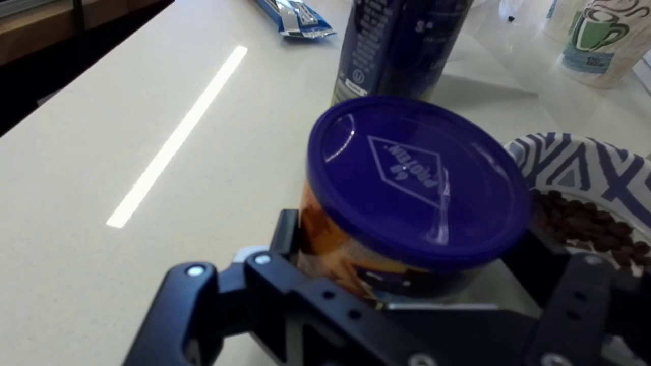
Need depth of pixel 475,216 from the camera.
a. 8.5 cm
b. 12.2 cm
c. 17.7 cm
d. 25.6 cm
b
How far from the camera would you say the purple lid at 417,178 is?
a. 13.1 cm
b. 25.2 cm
a
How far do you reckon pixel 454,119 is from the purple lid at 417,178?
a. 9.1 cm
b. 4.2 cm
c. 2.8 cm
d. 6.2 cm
b
